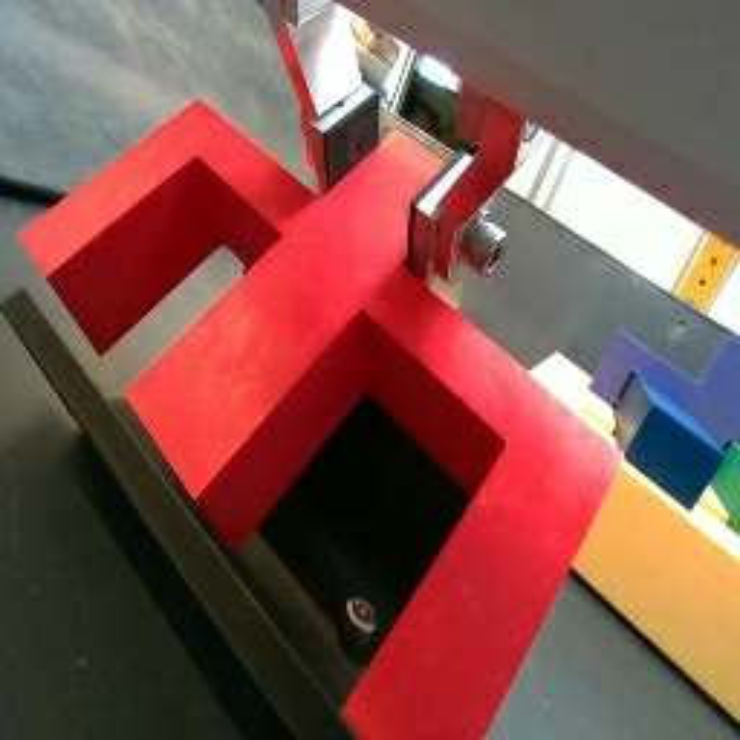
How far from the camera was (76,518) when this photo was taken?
0.404 feet

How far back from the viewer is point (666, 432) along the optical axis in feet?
0.762

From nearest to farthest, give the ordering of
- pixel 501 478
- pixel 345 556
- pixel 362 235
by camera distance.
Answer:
pixel 501 478, pixel 362 235, pixel 345 556

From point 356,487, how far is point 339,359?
0.173 feet

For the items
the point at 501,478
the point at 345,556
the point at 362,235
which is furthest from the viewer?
the point at 345,556

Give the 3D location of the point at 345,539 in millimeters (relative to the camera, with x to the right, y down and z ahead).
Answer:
(-6, 45, 160)

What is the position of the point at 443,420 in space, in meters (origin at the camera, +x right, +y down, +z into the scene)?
(0.021, 0.010, 0.113)

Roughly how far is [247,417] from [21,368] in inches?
4.12

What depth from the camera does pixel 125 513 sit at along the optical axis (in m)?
0.133

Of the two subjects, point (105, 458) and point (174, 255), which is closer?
point (105, 458)

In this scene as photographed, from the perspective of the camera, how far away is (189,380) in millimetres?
107

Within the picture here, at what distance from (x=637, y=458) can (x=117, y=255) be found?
9.92 inches

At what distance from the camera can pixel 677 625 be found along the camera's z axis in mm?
221

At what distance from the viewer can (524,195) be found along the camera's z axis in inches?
23.70

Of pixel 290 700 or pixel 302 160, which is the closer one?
pixel 290 700

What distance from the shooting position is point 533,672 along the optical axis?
0.172m

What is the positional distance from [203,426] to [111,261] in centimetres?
6.5

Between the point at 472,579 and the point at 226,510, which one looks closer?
the point at 472,579

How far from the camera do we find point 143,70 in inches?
12.50

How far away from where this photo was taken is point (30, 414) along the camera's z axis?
14.1 cm

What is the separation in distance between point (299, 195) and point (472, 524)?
8.6cm

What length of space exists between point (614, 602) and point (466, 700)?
200 mm

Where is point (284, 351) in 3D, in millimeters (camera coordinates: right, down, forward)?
(-19, -3, 110)
